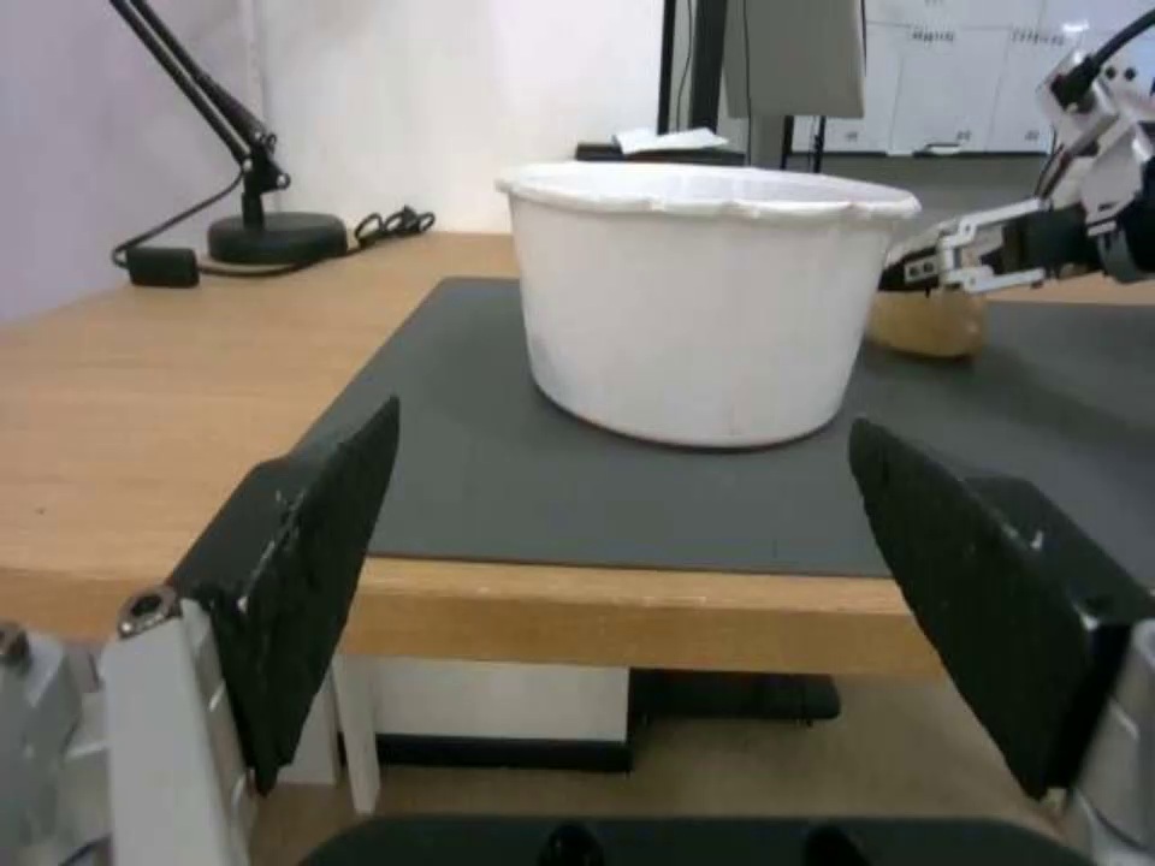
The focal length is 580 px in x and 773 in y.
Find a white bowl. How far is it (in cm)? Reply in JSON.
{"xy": [696, 296], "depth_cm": 26.3}
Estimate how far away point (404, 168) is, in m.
0.82
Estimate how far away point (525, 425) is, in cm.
33.1
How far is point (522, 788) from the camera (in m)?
1.10
